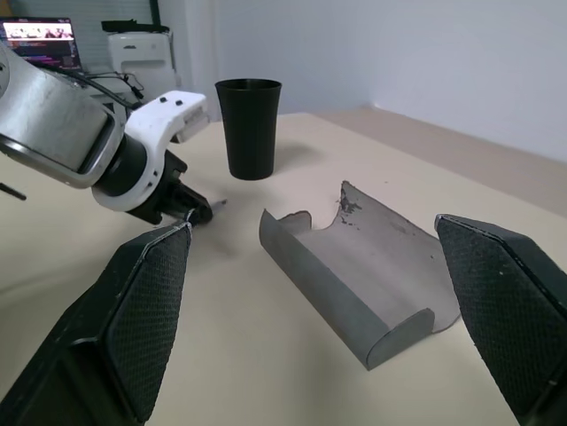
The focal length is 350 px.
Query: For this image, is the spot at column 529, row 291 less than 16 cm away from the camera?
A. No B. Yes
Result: B. Yes
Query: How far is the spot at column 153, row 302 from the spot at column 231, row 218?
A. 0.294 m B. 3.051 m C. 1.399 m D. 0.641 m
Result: A. 0.294 m
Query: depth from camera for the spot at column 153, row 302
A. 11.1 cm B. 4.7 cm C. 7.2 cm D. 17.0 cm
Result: C. 7.2 cm
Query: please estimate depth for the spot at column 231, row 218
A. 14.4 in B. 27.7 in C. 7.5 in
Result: A. 14.4 in
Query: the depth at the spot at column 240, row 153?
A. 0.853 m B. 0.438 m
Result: B. 0.438 m
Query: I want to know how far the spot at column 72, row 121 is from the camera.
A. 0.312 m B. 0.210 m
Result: B. 0.210 m
